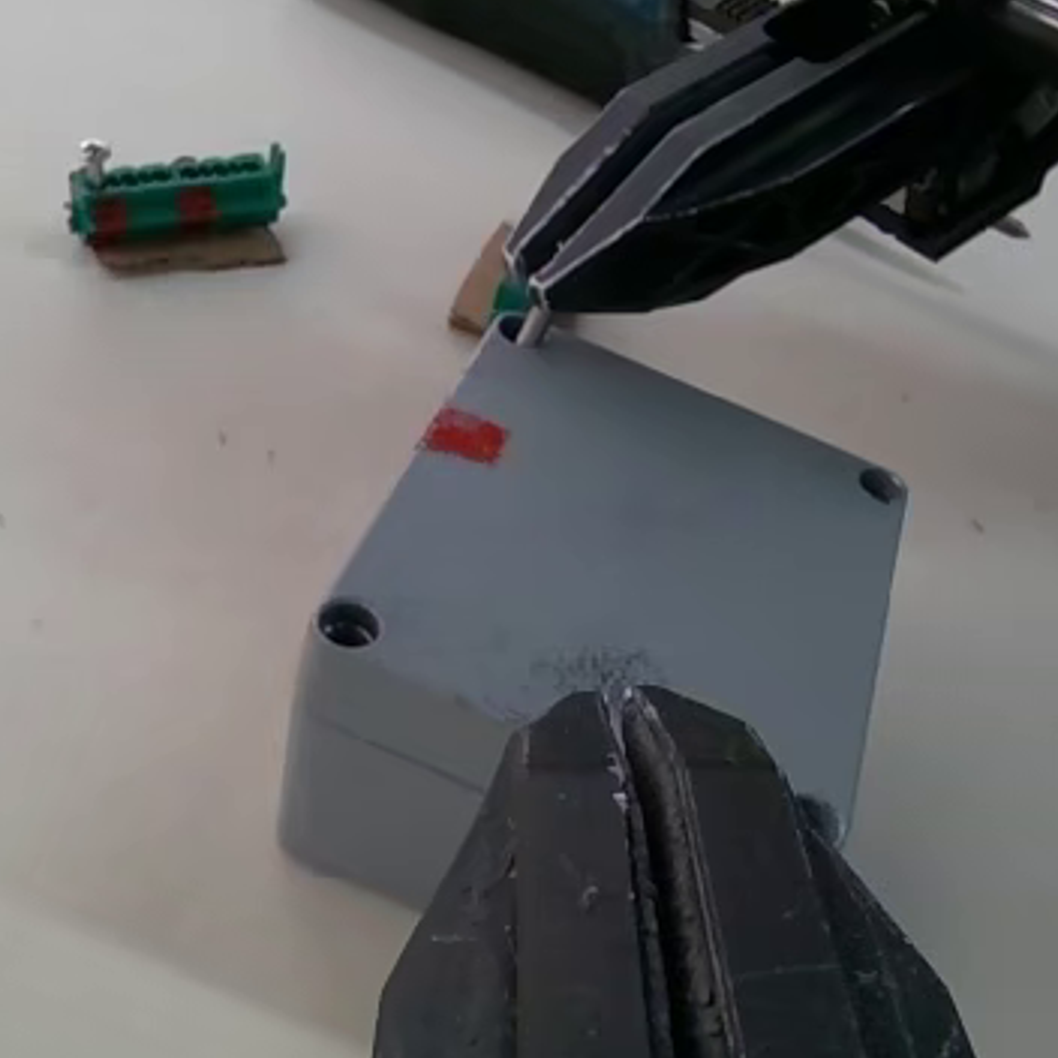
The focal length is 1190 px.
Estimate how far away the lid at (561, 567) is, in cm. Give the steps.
Actual size ≈ 7.5 cm
Endpoints: (370, 533), (882, 625)
Size in the image = √((882 − 370)² + (625 − 533)²) = 520 px
Distance from the camera = focal length × actual size ÷ size in the image = 1190 × 7.5 ÷ 520 = 17.2 cm
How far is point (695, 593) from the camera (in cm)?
17.0
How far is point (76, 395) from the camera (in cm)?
23.9
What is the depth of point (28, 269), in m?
0.258
